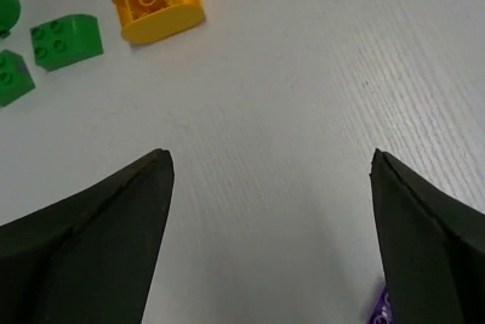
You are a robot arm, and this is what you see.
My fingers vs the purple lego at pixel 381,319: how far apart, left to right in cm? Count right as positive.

6.3

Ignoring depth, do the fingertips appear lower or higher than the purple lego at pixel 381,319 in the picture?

higher

